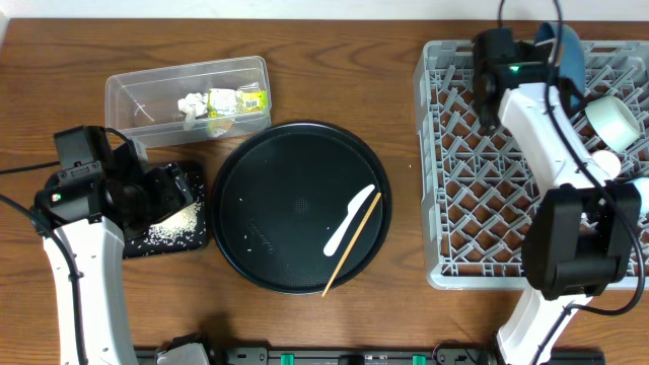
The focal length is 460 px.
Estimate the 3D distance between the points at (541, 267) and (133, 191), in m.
0.501
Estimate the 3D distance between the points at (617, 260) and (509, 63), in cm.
31.9
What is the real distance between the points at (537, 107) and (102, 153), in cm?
53.8
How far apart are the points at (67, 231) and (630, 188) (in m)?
0.572
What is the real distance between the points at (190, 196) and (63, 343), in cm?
28.7
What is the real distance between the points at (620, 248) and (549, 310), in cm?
11.4
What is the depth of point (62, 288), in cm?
43.6
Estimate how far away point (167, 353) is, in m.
0.680
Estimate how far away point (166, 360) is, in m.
0.652
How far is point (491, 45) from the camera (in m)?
0.681
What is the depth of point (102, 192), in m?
0.491
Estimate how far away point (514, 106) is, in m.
0.587
